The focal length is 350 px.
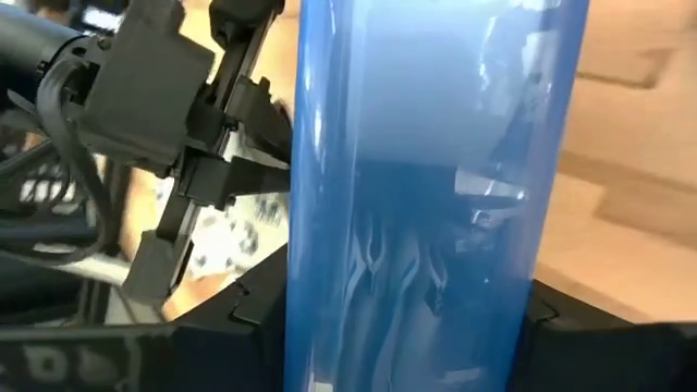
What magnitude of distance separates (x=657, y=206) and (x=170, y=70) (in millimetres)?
210

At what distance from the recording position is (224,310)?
0.06 m

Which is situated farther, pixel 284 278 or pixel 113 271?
pixel 113 271

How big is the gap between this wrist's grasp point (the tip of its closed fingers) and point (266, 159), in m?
0.11

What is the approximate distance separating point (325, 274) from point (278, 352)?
0.02 meters

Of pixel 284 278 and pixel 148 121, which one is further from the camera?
pixel 148 121

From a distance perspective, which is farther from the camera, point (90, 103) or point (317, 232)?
point (90, 103)

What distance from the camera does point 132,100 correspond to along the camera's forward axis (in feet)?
0.49

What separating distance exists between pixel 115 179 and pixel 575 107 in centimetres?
60.0

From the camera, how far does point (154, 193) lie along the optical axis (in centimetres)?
47.6

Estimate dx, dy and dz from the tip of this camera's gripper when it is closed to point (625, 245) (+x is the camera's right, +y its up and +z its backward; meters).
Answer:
(0.105, -0.002, -0.036)

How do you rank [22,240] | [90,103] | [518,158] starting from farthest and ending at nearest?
1. [22,240]
2. [90,103]
3. [518,158]

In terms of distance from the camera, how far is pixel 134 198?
0.52 m

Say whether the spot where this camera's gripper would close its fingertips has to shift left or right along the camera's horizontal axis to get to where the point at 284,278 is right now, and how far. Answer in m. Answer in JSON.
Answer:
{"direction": "left", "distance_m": 0.024}

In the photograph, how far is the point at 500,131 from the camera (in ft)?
0.19

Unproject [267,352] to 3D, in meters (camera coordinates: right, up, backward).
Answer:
(-0.014, -0.027, -0.062)

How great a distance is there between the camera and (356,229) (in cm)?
6.0

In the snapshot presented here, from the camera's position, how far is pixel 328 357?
6.4cm

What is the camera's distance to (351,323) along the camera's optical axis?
6.3 centimetres

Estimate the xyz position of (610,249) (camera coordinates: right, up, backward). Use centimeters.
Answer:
(11.2, -2.2, -14.8)

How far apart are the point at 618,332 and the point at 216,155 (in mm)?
168

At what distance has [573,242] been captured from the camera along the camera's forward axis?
0.16 m

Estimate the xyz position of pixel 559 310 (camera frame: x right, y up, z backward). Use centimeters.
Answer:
(3.8, -2.1, -6.3)

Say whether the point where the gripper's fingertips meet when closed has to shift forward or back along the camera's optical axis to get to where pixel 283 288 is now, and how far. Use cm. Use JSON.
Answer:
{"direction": "back", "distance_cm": 3.8}

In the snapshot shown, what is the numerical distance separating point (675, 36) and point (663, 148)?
0.145ft

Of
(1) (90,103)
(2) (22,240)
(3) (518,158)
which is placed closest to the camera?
(3) (518,158)
